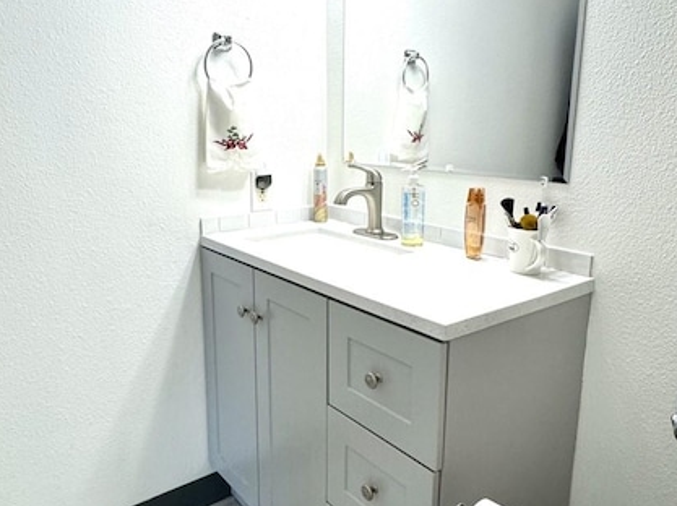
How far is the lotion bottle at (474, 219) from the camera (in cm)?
144.5
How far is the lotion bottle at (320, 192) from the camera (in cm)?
190.7
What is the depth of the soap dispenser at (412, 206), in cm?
157.4
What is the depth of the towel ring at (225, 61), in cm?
165.6
